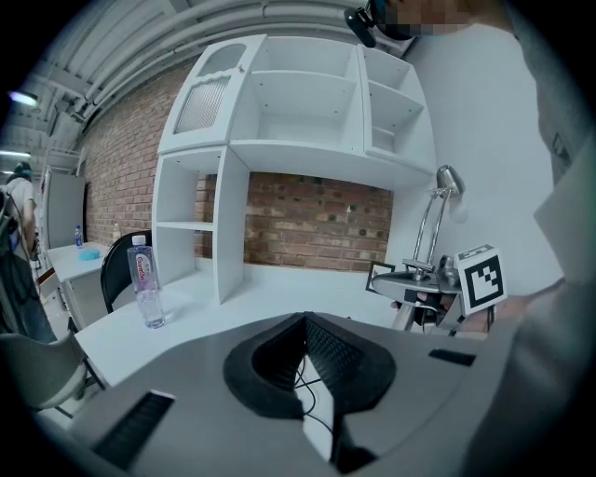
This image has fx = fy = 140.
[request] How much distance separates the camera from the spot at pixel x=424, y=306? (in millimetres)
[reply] Depth: 152 millimetres.
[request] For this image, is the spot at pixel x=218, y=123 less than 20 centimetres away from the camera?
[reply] no
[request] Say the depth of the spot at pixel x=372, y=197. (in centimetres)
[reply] I'd estimate 66.4 centimetres.
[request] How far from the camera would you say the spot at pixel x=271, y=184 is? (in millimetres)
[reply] Close to 647 millimetres.
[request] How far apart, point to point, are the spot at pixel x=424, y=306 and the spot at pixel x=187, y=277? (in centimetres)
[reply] About 76.4 centimetres, straight-line.
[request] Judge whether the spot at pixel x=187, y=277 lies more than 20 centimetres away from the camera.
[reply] yes
